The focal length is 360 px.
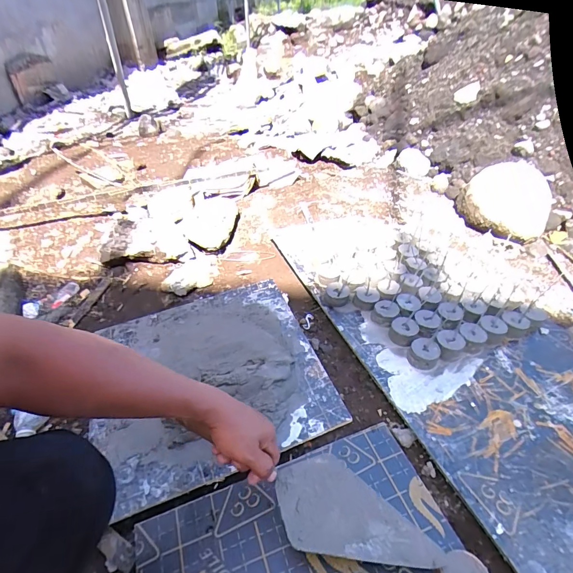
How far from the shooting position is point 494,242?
1.133 m

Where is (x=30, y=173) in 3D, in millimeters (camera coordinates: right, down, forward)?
(-1041, -457, 1457)

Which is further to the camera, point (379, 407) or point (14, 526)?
point (379, 407)

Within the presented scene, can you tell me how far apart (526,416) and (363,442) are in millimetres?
287

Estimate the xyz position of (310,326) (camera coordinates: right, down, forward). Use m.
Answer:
(0.054, 0.092, 0.817)

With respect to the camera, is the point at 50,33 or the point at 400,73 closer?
the point at 50,33

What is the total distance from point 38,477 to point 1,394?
83mm

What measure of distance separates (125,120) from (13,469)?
2216 mm

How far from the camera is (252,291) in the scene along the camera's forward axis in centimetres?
91.1

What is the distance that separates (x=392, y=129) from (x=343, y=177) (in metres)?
0.608

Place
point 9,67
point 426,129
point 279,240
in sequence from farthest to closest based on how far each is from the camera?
point 9,67
point 426,129
point 279,240

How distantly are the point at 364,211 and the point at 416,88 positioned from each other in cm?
132.3

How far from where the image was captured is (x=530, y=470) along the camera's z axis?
1.789 ft

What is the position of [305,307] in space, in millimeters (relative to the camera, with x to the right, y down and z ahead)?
(45, 52, 875)

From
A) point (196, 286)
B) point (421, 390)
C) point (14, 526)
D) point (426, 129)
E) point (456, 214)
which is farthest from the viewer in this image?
point (426, 129)

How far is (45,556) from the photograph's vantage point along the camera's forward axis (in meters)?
0.285

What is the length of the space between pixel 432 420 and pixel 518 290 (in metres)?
0.485

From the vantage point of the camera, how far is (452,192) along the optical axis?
56.22 inches

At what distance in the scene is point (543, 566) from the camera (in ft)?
1.490

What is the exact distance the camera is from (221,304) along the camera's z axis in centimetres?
88.1

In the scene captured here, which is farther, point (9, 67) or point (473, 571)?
point (9, 67)

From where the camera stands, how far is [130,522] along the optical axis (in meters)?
0.553

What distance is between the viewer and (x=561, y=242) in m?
1.197
